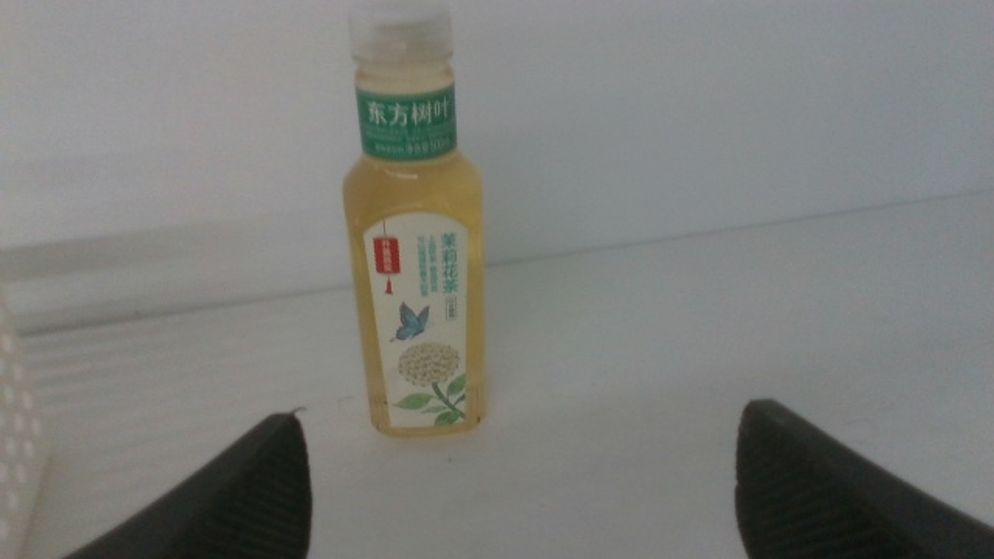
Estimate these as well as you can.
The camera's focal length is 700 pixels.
Give the distance from the end effector fingertips to the bottle. I need it in inches. Just the number.
8
How much space is there between your fingertips and the green label at (406, 121) in inches? Just the number.
8
